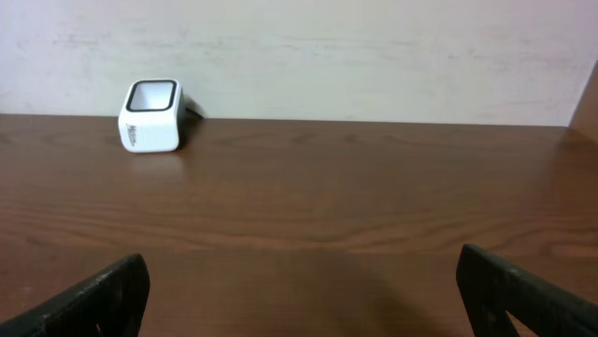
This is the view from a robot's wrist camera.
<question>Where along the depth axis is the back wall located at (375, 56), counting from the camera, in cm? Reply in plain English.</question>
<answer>Looking through the camera, the back wall located at (375, 56) is about 55.4 cm away.</answer>
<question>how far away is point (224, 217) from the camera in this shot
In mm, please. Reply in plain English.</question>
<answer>The distance between the lens and point (224, 217) is 361 mm.</answer>
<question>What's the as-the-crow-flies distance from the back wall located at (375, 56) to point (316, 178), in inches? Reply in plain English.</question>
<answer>The Euclidean distance from the back wall located at (375, 56) to point (316, 178) measures 10.8 in.</answer>
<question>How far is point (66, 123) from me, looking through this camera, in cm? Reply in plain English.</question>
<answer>Relative to the camera, point (66, 123) sits at a depth of 58.5 cm.</answer>
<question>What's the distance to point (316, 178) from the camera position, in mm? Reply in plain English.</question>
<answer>Point (316, 178) is at a depth of 437 mm.</answer>
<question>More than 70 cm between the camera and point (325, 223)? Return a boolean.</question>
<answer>false</answer>
